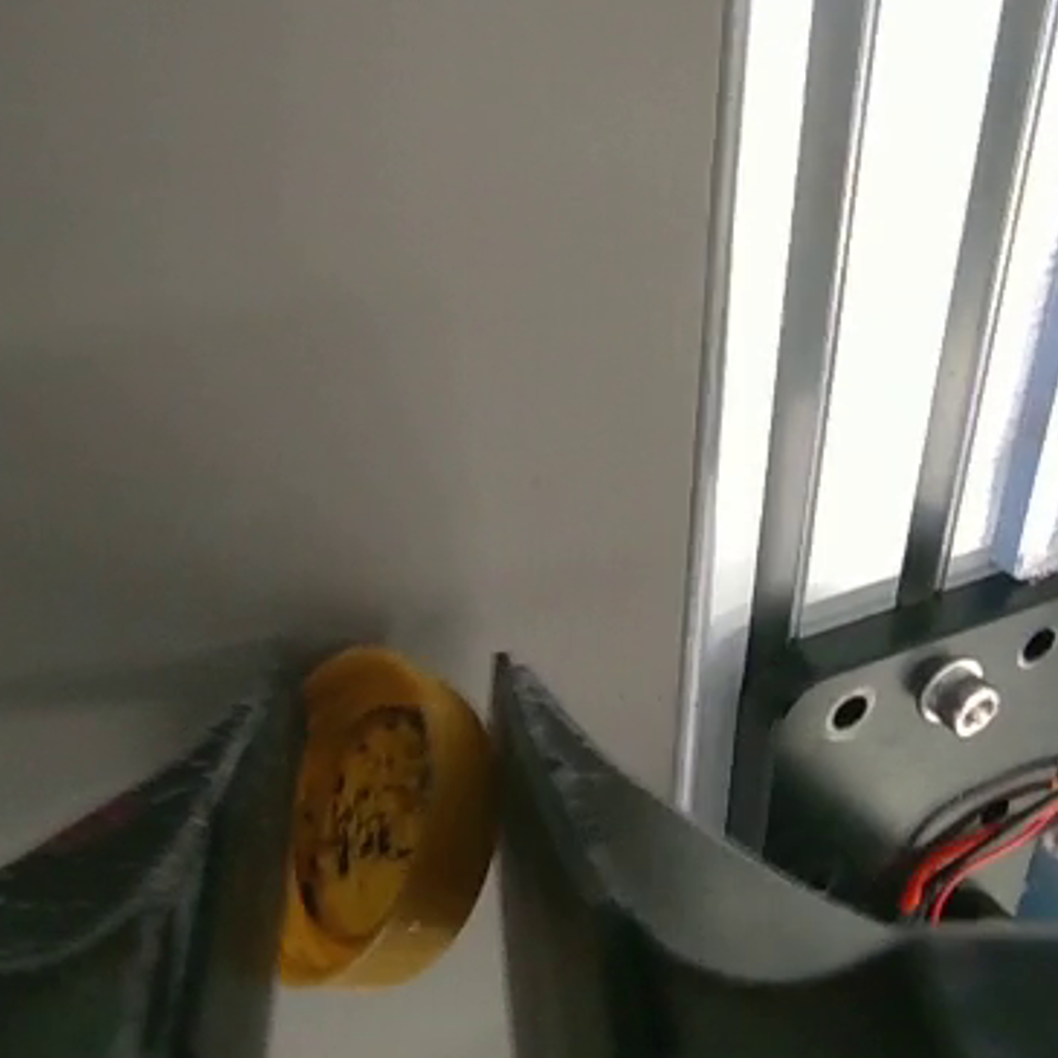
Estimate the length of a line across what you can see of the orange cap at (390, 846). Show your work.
Actual size ≈ 3.8 cm
Edge pixels: (377, 986), (408, 660)
Size in pixels = sqrt((408 - 377)^2 + (986 - 660)^2) = 327 px
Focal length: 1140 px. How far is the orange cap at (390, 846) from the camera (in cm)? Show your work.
Depth = focal length * actual size / size in pixels = 1140 * 3.8 / 327 = 13.2 cm
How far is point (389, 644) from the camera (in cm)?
15.7
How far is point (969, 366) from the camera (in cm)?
17.0
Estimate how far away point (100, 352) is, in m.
0.124
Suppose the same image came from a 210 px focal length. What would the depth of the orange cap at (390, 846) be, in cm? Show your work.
Depth = focal length * actual size / size in pixels = 210 * 3.8 / 327 = 2.4 cm
